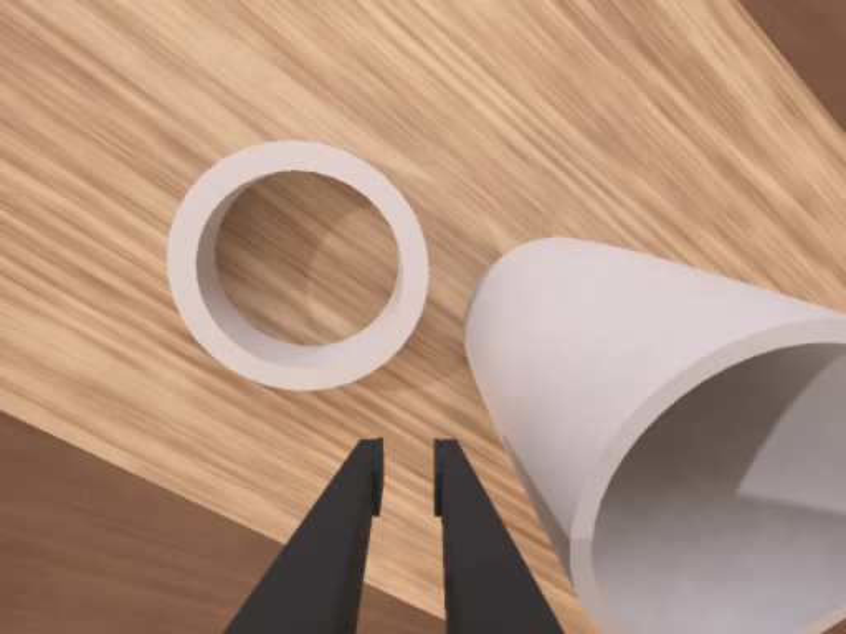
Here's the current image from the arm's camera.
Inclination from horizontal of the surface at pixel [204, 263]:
89°
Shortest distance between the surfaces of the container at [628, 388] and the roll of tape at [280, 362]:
2 centimetres
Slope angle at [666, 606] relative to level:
90°
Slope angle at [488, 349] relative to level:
88°
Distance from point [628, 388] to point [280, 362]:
14 centimetres
